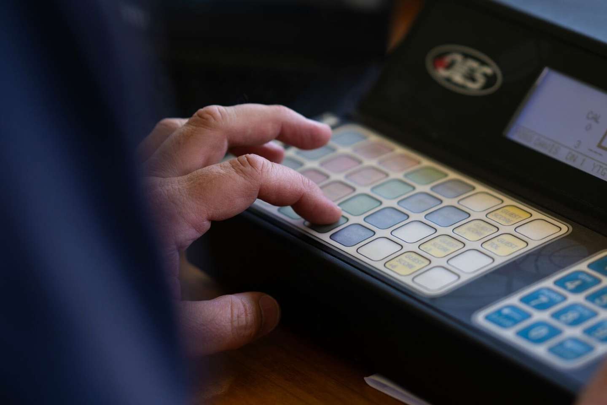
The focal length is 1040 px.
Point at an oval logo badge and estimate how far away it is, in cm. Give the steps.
Location: (463, 70)
Opposite edges: (426, 56), (500, 82)
Size in pixels = sqrt((500 - 426)**2 + (82 - 56)**2) = 78 px
Physical size ~ 3.6 cm
Depth = focal length * physical size / size in pixels = 1040 * 3.6 / 78 = 48.0 cm
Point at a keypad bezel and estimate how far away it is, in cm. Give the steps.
Location: (414, 215)
Opposite edges: (256, 201), (568, 232)
Size in pixels = sqrt((568 - 256)**2 + (232 - 201)**2) = 314 px
Physical size ~ 13.0 cm
Depth = focal length * physical size / size in pixels = 1040 * 13.0 / 314 = 43.1 cm
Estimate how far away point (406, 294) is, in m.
0.39
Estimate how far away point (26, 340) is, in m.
0.29
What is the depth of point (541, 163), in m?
0.45
